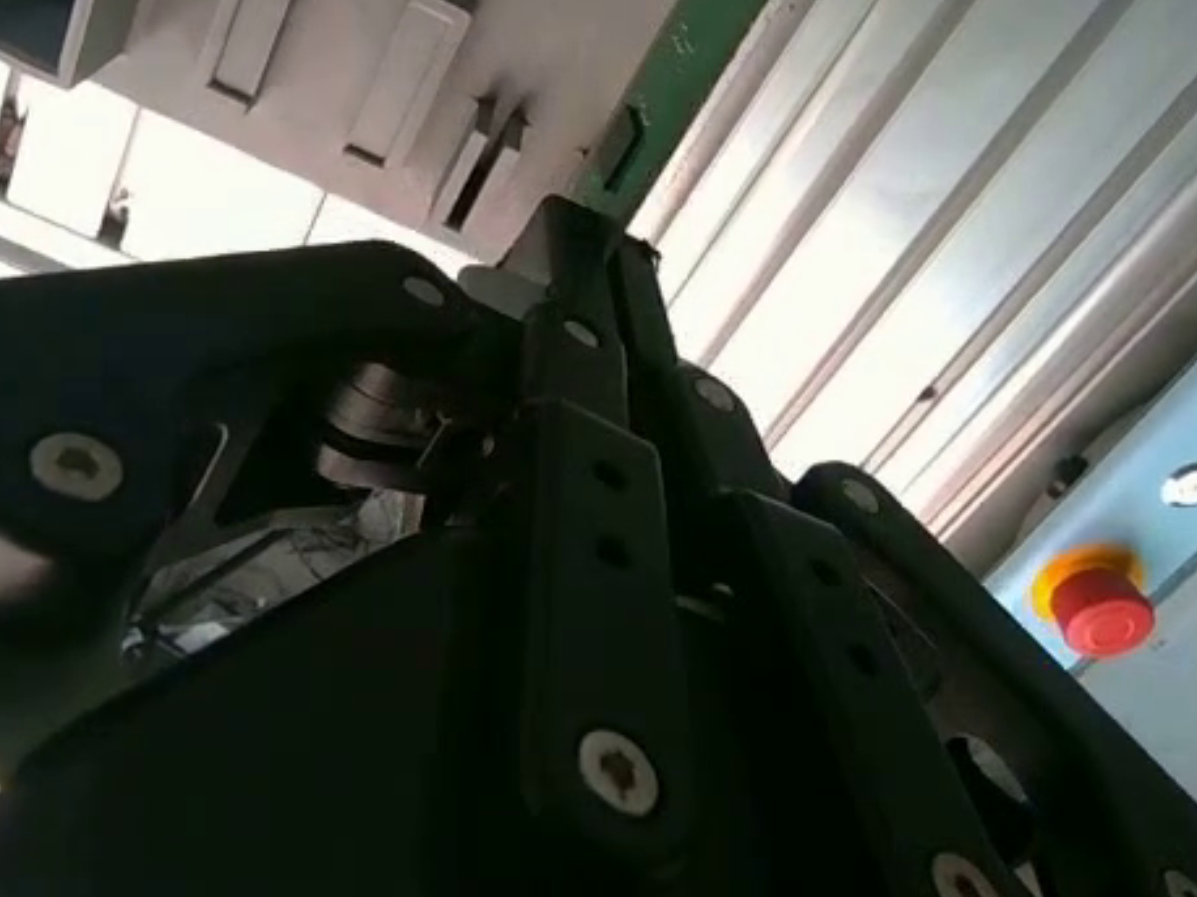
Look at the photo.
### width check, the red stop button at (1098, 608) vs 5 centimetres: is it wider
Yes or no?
no

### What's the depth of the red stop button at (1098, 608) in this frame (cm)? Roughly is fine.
approx. 33 centimetres

